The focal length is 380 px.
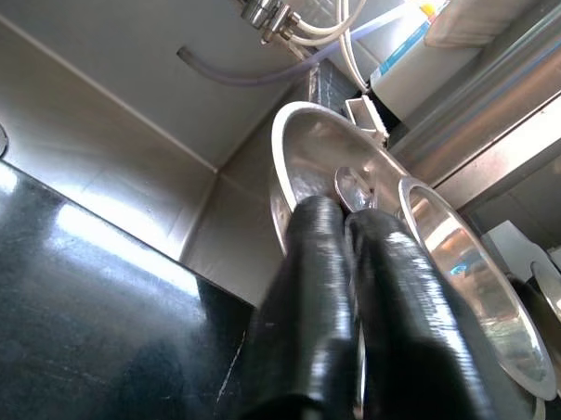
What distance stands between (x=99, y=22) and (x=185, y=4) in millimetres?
114

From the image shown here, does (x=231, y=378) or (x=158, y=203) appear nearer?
(x=231, y=378)

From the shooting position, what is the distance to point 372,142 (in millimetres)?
267

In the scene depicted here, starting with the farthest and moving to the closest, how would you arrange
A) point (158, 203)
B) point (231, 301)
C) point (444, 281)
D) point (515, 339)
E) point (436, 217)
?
point (158, 203) > point (436, 217) > point (515, 339) > point (231, 301) > point (444, 281)

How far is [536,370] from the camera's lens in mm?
186

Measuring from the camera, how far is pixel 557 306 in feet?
1.032

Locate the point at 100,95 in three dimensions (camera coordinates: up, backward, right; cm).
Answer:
(15.8, -52.2, -24.8)

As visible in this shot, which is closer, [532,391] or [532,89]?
[532,391]

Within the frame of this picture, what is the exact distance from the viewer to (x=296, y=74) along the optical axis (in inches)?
18.35

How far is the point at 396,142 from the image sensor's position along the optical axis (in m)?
0.373

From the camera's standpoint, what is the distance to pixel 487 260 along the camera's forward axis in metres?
0.254

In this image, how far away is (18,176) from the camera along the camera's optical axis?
99 mm

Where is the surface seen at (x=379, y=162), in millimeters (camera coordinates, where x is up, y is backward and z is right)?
(34, -269, 71)

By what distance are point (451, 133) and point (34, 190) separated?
332mm

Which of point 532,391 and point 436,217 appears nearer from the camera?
point 532,391

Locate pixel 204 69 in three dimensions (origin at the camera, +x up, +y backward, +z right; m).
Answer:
(0.186, -0.494, -0.099)

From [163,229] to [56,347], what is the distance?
15.17 inches

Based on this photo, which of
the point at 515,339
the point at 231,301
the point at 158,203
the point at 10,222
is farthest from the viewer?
the point at 158,203

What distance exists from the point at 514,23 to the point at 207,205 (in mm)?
391

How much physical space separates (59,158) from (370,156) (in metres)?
0.349

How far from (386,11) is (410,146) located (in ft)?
0.735

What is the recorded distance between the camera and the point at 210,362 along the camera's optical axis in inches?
4.06

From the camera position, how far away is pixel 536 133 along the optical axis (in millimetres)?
320
